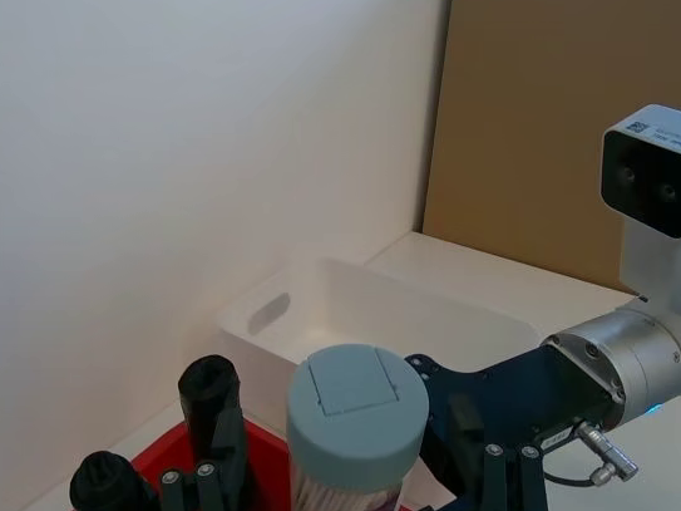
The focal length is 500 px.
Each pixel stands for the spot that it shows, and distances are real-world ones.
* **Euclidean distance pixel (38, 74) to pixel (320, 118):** 0.356 m
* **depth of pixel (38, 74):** 0.346 m
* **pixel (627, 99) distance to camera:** 0.723 m
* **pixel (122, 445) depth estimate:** 0.515 m
